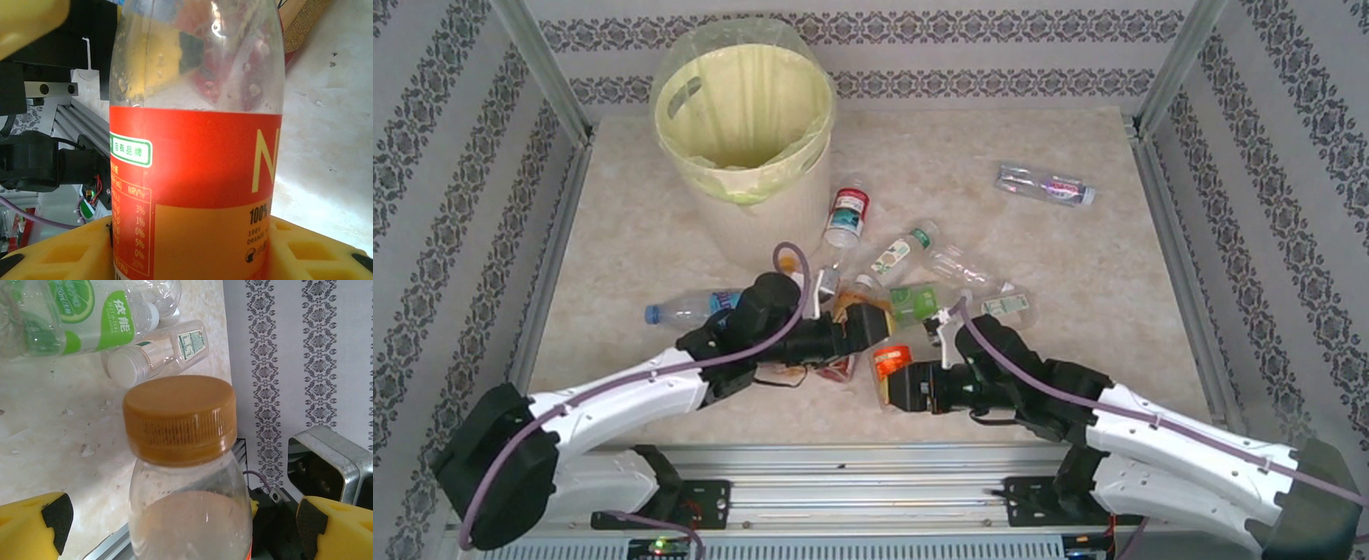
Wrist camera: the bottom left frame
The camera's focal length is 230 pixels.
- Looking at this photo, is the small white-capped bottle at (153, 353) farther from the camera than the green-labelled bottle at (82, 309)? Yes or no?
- yes
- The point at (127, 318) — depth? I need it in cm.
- About 20.0 centimeters.
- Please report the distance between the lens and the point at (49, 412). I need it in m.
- Around 0.197 meters.
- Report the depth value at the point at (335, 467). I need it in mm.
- Estimated at 125 millimeters.
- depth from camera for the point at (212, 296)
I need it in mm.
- It's 505 millimeters away.
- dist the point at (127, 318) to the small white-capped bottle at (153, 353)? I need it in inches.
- Close to 2.2 inches.
